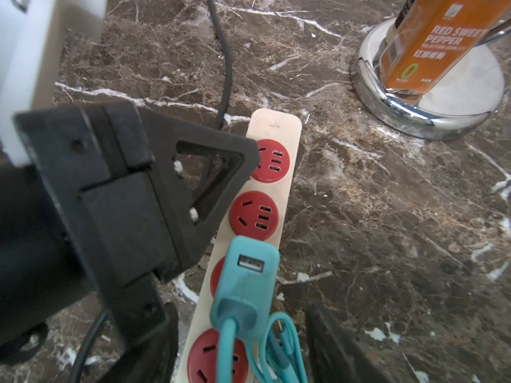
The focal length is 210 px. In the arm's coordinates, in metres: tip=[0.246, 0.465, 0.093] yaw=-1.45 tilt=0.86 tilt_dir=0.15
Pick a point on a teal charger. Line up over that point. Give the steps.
Teal charger: pixel (244, 281)
Where the gripper would land: (242, 312)
Error right in the image ≈ 0.000 m
Error up in the image ≈ 0.012 m
Image right, in the arm's axes = (cos(yaw), sin(yaw)) = (cos(-1.45), sin(-1.45)) = (0.121, -0.993)
Image up, in the arm's axes = (-sin(yaw), cos(yaw)) = (0.993, 0.121)
Move = error right × image right + error up × image up = 0.000 × (0.121, -0.993) + 0.012 × (0.993, 0.121) = (0.012, 0.001) m
Target = tip + move = (0.246, 0.465) + (0.012, 0.001) = (0.258, 0.466) m
Length of the move = √(0.012² + 0.001²) = 0.012 m
Lined up already (within 0.02 m)? 0.012 < 0.02, so yes
